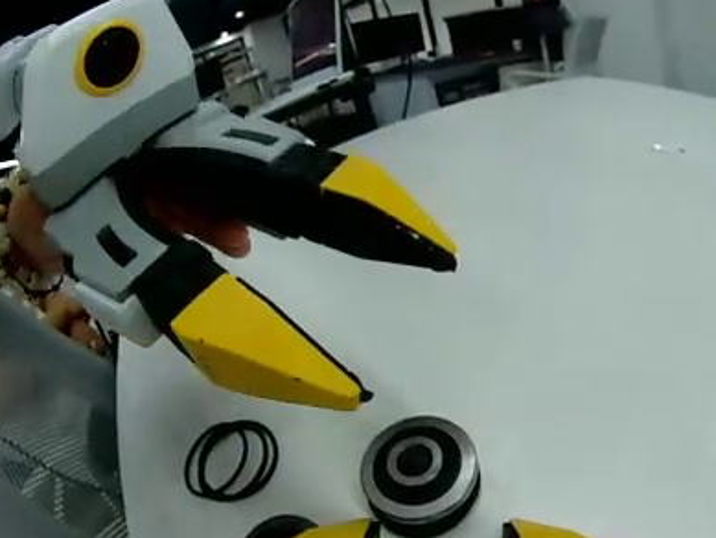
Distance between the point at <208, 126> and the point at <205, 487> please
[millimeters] It comes to 159 mm.
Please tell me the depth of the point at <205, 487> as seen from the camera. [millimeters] Maybe 158 mm.
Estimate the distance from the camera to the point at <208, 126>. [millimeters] 141 mm or so.
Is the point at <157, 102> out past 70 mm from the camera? Yes
